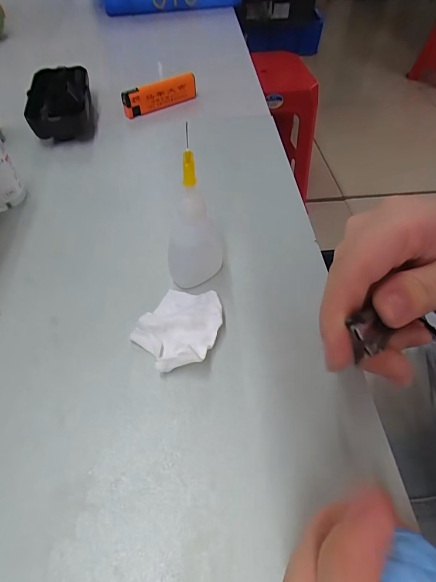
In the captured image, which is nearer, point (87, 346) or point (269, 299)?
point (87, 346)

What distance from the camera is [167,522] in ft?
0.49

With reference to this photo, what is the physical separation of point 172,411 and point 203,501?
43mm

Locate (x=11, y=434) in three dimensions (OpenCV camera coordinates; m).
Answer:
(-0.101, 0.070, 0.170)

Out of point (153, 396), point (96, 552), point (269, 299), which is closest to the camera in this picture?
point (96, 552)

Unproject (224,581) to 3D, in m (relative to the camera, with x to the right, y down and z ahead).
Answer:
(0.003, 0.115, 0.138)

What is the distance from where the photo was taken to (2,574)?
5.49 inches

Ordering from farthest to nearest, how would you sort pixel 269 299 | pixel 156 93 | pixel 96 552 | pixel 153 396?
pixel 156 93 → pixel 269 299 → pixel 153 396 → pixel 96 552

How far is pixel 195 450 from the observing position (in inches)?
6.59

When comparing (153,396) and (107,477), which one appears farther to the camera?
(153,396)

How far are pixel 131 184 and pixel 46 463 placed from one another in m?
0.22

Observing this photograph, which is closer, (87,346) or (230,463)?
(230,463)

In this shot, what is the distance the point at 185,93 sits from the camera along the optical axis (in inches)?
14.13

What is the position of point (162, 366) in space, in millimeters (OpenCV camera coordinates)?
(-29, 40, 182)

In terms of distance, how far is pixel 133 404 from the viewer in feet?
0.59

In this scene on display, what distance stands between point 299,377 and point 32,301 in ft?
0.55

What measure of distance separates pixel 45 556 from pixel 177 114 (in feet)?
1.20

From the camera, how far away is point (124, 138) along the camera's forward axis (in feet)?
1.09

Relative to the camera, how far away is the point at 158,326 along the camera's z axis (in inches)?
7.74

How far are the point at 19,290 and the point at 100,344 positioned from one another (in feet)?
0.23

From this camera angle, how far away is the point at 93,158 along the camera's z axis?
310 millimetres

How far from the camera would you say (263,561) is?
141 millimetres
